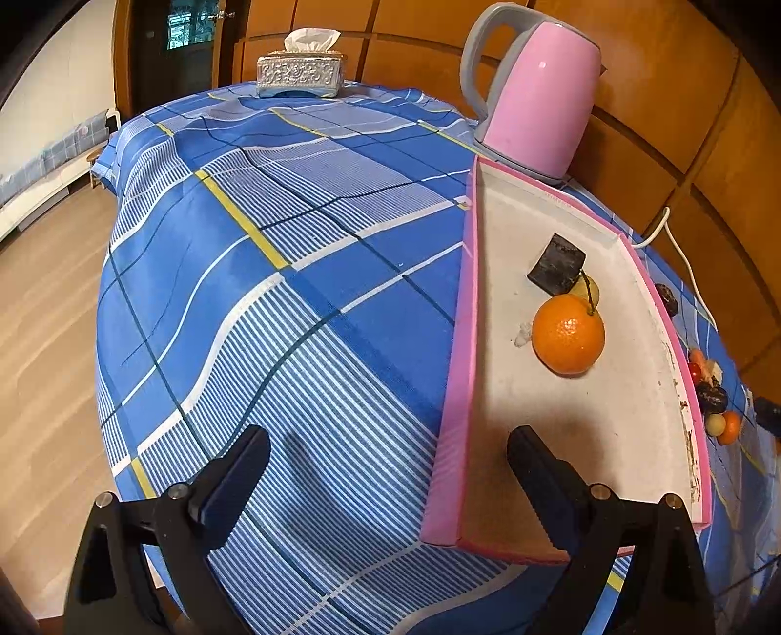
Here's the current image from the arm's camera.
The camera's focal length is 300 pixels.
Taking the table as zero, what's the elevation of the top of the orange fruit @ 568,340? about 3.4 centimetres
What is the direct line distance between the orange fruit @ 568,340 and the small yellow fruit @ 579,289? about 6.0 centimetres
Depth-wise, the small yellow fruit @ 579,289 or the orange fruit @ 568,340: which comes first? the orange fruit
